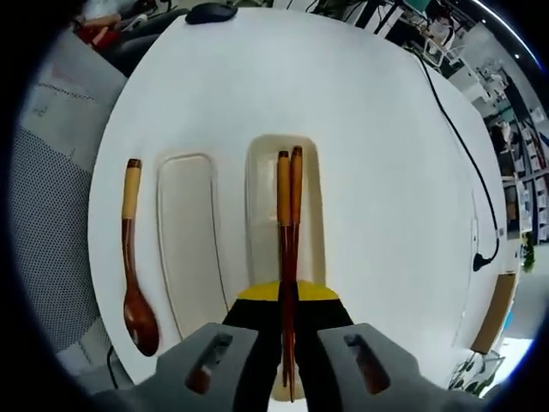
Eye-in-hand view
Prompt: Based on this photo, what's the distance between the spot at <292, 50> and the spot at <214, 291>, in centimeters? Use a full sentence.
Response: Measured point to point, the spot at <292, 50> and the spot at <214, 291> are 28.9cm apart.

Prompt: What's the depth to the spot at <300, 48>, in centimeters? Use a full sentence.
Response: From the lens, the spot at <300, 48> is about 18.6cm away.

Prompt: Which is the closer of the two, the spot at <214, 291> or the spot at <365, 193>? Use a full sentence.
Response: Between the spot at <214, 291> and the spot at <365, 193>, the lens is nearest to the spot at <214, 291>.

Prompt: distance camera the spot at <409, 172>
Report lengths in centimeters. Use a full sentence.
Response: The estimated depth of the spot at <409, 172> from the camera is 17.8cm.

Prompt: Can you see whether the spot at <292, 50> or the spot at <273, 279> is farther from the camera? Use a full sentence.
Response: Of the two, the spot at <292, 50> and the spot at <273, 279>, the farther is the spot at <292, 50>.

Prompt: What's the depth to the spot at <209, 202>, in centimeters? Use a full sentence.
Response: From the viewpoint of this photo, the spot at <209, 202> is 13.4cm away.

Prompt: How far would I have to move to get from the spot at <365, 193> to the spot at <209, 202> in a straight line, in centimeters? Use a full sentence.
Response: The estimated distance from the spot at <209, 202> to the spot at <365, 193> is 13.9cm.

